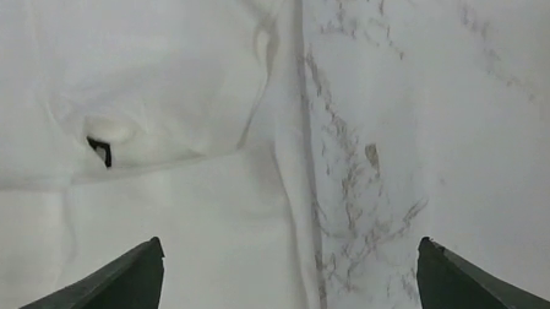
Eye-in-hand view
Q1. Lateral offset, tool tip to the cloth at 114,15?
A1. 12 centimetres to the left

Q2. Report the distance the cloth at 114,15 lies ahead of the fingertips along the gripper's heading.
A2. 21 centimetres

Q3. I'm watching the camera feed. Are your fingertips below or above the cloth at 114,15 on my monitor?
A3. below

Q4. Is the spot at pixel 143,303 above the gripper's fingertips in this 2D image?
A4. no

